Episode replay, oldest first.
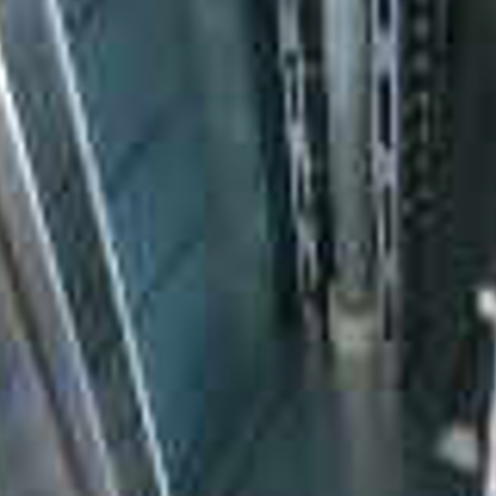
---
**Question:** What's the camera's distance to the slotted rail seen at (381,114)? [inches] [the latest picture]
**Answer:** The slotted rail seen at (381,114) sits 7.2 inches from the camera.

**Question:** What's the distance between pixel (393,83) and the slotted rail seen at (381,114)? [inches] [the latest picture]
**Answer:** Straight-line distance, pixel (393,83) to the slotted rail seen at (381,114): 0.3 inches.

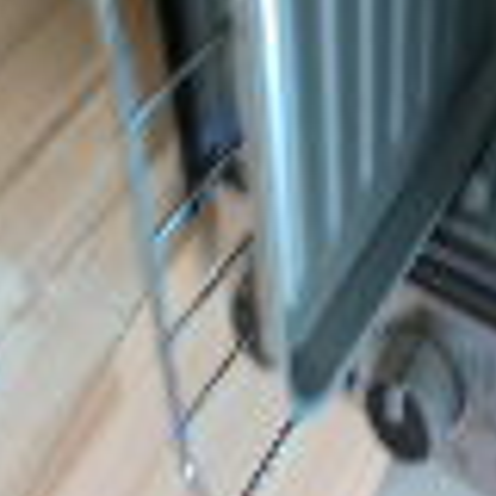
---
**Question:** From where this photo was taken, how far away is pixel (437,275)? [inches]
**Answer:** The estimated depth of pixel (437,275) from the camera is 11.4 inches.

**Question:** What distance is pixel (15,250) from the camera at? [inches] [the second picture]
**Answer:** The depth of pixel (15,250) is 10.7 inches.

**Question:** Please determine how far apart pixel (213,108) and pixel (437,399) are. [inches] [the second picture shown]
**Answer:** The vector from pixel (213,108) to pixel (437,399) has a length of 4.9 inches.

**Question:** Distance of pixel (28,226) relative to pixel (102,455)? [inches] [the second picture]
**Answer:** Measured in 3D, the distance from pixel (102,455) to pixel (28,226) is 4.1 inches.

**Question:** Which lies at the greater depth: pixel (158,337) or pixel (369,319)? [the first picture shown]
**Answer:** For pixel (158,337) versus pixel (369,319), the deeper object is pixel (369,319).

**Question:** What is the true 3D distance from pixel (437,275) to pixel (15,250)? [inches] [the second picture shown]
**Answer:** The direct distance between pixel (437,275) and pixel (15,250) works out to 6.1 inches.

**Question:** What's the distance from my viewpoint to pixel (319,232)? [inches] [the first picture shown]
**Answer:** The depth of pixel (319,232) is 8.2 inches.

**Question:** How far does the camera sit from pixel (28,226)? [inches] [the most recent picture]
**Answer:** As far as I can tell, pixel (28,226) is 10.8 inches from the camera.

